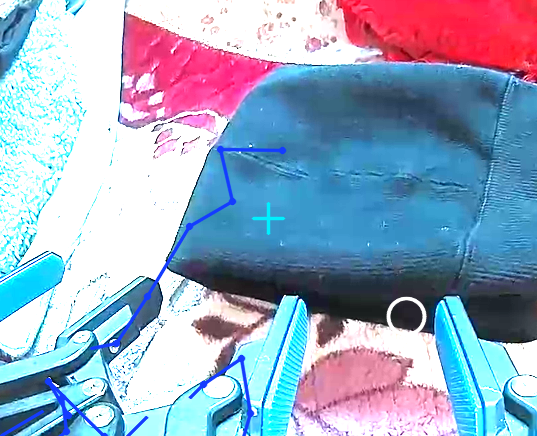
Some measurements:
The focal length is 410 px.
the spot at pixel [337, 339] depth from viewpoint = 204 mm
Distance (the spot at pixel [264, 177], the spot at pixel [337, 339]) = 93 mm
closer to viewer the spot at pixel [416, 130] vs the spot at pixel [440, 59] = the spot at pixel [416, 130]
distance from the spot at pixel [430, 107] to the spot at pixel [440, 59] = 181 mm
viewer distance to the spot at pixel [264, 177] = 220 mm
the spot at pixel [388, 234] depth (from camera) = 171 mm
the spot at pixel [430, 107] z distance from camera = 199 mm
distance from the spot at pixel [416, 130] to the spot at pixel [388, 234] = 65 mm
